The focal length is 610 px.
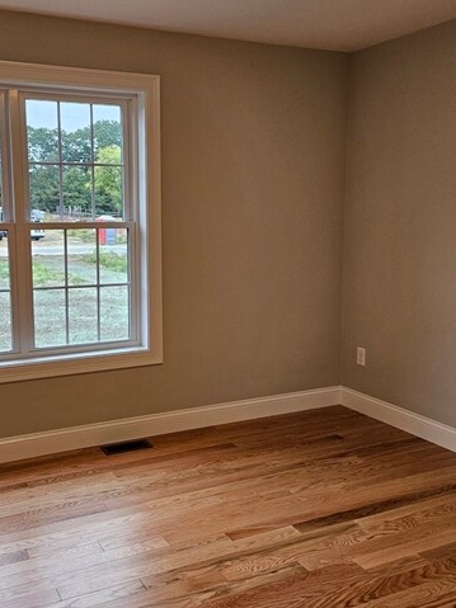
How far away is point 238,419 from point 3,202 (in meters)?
2.09

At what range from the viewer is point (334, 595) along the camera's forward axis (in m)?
2.33

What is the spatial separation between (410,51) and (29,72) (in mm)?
2287

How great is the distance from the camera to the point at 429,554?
2.63m

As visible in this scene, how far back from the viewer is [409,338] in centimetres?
399

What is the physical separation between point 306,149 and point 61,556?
2987 mm

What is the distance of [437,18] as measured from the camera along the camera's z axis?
3.48m

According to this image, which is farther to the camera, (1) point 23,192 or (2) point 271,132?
(2) point 271,132

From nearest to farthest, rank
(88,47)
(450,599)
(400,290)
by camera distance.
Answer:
(450,599) → (88,47) → (400,290)

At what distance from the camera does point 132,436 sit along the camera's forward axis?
3.85 metres

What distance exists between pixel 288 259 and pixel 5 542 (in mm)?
2549

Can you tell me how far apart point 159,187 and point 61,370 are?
1.25m

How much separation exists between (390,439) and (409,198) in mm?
1534

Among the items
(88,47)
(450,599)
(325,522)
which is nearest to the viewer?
(450,599)

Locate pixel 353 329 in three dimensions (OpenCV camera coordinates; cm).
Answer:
(91, 18, 446)

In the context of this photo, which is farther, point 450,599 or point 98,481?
point 98,481

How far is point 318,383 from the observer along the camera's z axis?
4547mm

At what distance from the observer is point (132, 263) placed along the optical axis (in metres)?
3.83

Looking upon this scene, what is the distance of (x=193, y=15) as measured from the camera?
333 centimetres

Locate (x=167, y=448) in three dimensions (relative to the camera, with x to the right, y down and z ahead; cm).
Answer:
(-38, 89, 372)

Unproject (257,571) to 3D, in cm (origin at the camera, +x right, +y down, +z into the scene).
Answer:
(12, 109, 248)

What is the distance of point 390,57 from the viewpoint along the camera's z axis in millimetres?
3967
